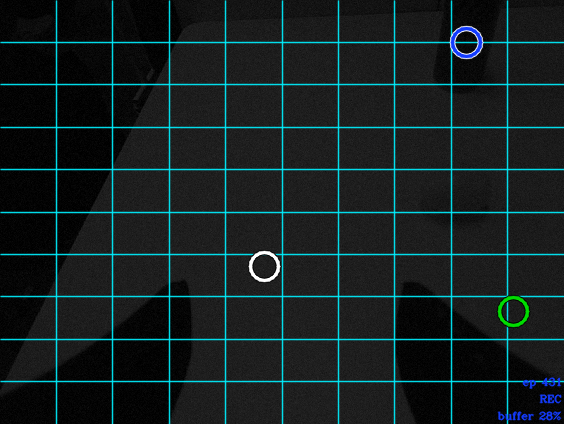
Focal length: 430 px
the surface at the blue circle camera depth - 44 cm.
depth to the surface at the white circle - 37 cm.
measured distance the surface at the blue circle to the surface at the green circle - 27 cm.
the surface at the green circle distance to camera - 33 cm.
